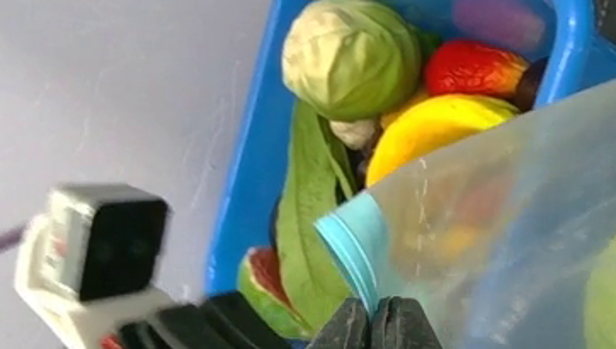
[request] Give me the depth of the pale cabbage at (353, 57).
a: 1.895 meters b: 0.504 meters c: 0.977 meters d: 3.675 meters
[reply] b
[request] Please report the distance between the lens and point (108, 142).
a: 0.696 meters b: 1.517 meters c: 3.306 meters d: 0.319 meters
[reply] a
[request] From the viewpoint of this shot, is point (358, 106) under 0.22 meters away?
a: Yes b: No
[reply] b
[request] From the camera's point of view, is point (22, 50) more than 0.3 meters away?
a: No b: Yes
[reply] b
[request] In this picture, how far from the camera is point (215, 125)?
a: 0.746 meters b: 0.366 meters c: 0.179 meters
[reply] a
[request] In this picture, how far from the camera is point (451, 68)?
a: 0.522 meters b: 0.877 meters
[reply] a
